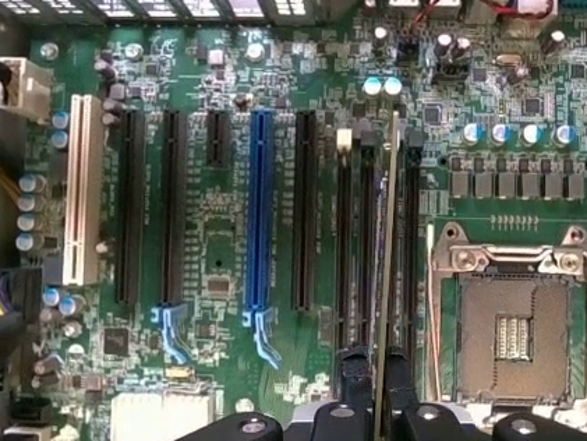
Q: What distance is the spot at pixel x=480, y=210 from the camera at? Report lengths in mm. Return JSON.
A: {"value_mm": 245}
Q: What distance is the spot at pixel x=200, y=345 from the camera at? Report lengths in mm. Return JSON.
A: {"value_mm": 258}
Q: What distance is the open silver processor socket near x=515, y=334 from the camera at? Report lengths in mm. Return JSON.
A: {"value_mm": 241}
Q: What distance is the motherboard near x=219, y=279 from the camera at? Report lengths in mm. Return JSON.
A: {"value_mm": 258}
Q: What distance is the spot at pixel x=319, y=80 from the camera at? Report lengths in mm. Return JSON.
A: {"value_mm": 257}
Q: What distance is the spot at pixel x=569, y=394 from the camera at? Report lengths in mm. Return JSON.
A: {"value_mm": 236}
